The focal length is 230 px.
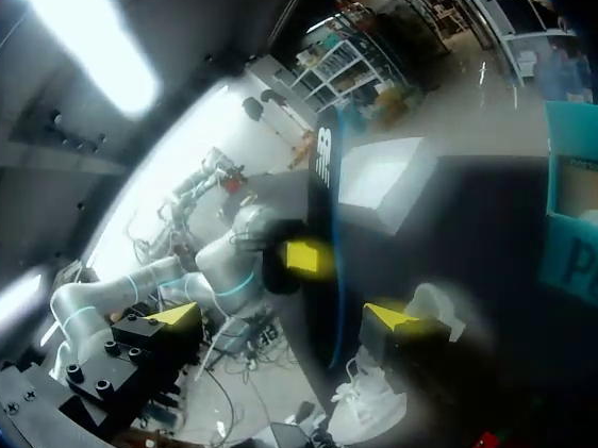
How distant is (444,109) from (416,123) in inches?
17.91

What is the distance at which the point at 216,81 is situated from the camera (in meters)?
3.918

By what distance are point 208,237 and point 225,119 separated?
2.473 metres

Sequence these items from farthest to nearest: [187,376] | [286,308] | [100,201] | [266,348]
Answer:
[100,201], [187,376], [266,348], [286,308]

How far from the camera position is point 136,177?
11.538ft

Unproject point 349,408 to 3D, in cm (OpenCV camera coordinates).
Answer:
(8.0, 27.0, 24.3)

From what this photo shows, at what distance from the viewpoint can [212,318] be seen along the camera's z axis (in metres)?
1.856

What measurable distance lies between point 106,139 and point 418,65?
19.882 feet

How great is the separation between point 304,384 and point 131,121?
449.2 cm

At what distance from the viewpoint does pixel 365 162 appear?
27.24 inches

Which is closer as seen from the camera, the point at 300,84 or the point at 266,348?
the point at 266,348

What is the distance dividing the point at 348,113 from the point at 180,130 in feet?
10.652

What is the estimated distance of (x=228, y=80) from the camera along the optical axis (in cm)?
402.9

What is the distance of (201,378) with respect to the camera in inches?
79.25

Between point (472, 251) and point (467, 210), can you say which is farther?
point (467, 210)

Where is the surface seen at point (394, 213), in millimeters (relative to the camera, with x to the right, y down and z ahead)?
(236, -27, 523)

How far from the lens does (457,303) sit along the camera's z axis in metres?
0.302

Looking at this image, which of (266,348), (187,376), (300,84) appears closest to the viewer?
(266,348)

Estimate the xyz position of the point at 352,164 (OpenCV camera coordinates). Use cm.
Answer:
(19.0, -20.9, 75.8)

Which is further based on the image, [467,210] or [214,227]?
[214,227]

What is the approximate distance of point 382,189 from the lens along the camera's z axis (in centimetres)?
52.6

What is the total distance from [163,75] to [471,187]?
14.403ft

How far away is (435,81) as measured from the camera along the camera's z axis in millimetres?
2714
